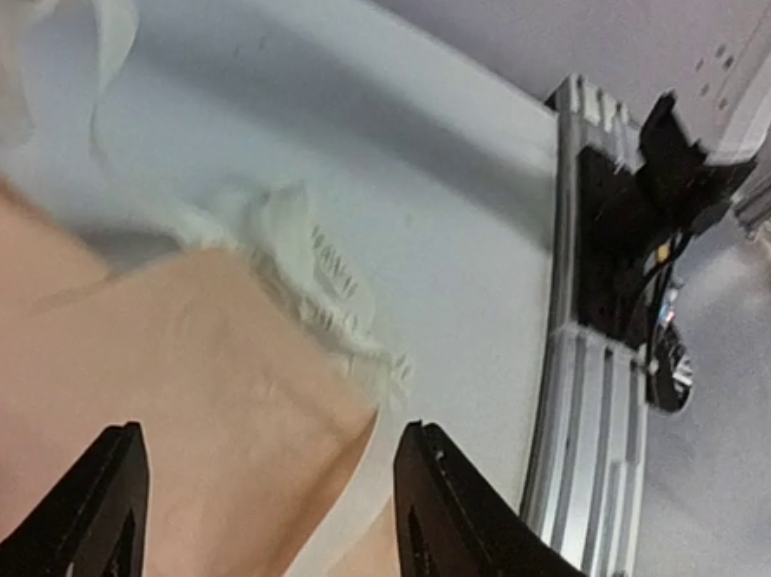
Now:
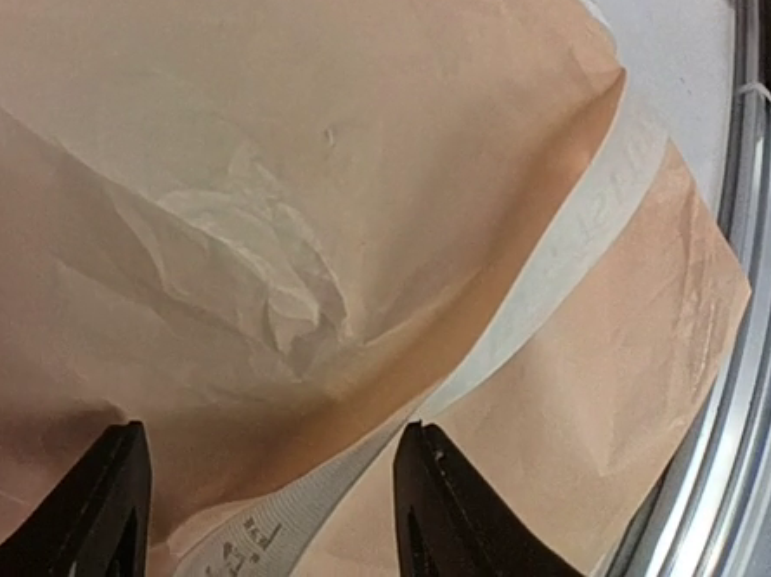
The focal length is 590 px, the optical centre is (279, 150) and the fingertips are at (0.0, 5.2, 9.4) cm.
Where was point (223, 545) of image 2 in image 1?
out of view
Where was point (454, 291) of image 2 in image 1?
out of view
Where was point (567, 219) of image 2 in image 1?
[332, 523]
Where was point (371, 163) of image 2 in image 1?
[189, 520]
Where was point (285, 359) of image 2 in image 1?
out of view
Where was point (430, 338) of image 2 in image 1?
out of view
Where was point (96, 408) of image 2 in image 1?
out of view
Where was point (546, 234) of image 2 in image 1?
[312, 538]
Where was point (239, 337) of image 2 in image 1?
out of view
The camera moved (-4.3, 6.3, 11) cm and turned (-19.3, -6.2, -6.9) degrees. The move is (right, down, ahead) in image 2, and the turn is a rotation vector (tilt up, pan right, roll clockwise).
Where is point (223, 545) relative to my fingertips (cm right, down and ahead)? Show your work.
Match in image 1: out of view, so can't triangulate
Estimated depth ≈ 9.5 cm
Right of the camera ≈ -1.1 cm
Down from the camera ≈ 7.5 cm
From the fingertips = (right, down, depth) − fingertips = (-1.1, 7.5, 9.5) − (0.0, 5.2, 9.4) = (-1.1, 2.3, 0.1) cm
Is that point where the fingertips would close? no
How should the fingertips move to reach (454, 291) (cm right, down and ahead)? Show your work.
Match in image 1: out of view, so can't triangulate
Estimated depth ≈ 12.1 cm
Right of the camera ≈ 3.8 cm
Down from the camera ≈ 3.1 cm
From the fingertips = (right, down, depth) − fingertips = (3.8, 3.1, 12.1) − (0.0, 5.2, 9.4) = (3.8, -2.1, 2.7) cm
Is that point where the fingertips would close? no
